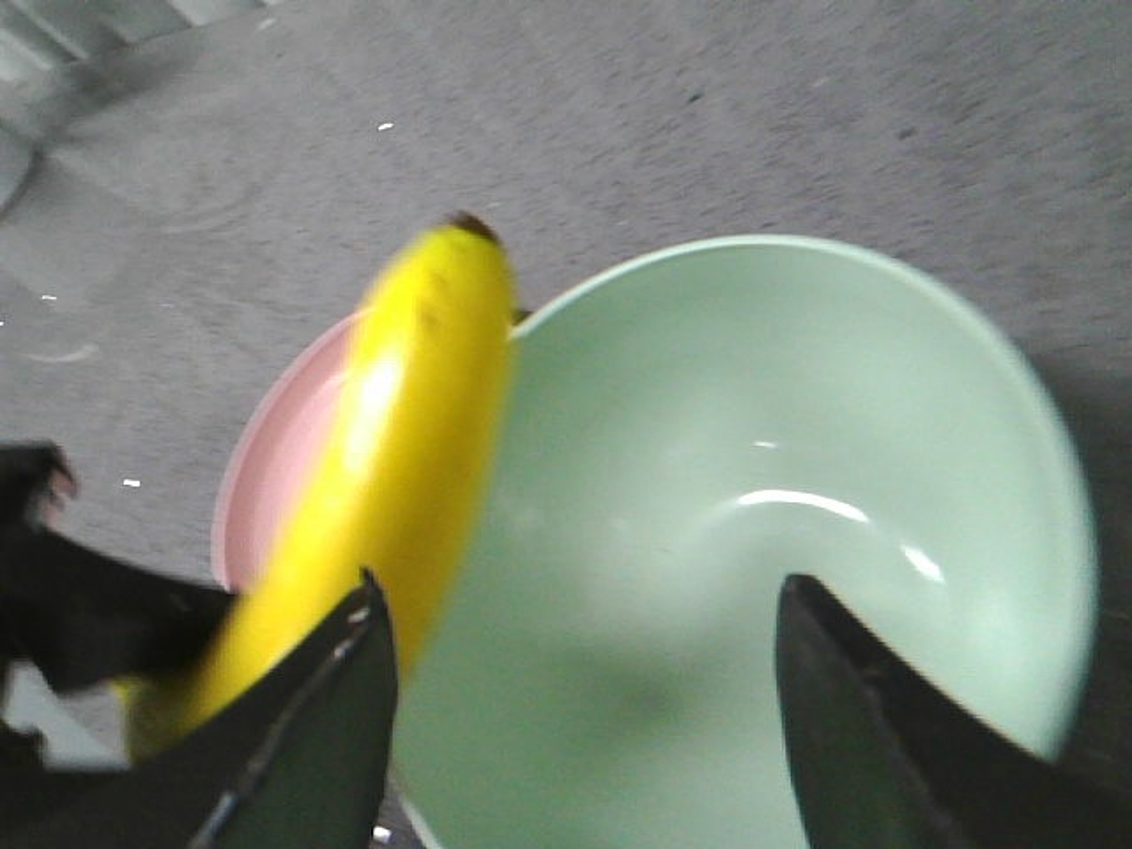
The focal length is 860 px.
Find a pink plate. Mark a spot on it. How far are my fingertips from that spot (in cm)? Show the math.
Where the fingertips would meet: pixel (578, 641), depth ≈ 11.7 cm
Pink plate: pixel (266, 476), depth ≈ 48.4 cm
Forward = object depth − fingertip depth = 48.4 − 11.7 = 36.7 cm
Right of the fingertips ≈ -17.1 cm
Down from the fingertips ≈ 0.7 cm
Total distance = √(forward² + right² + down²) = √(36.7² + (-17.1)² + 0.7²) = 40.5 cm
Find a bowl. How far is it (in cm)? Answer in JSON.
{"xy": [745, 411], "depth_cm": 29.4}
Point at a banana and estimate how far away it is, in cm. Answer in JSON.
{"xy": [391, 496], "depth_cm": 18.3}
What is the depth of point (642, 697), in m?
0.291
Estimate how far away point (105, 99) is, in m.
1.095
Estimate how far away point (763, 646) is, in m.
0.286
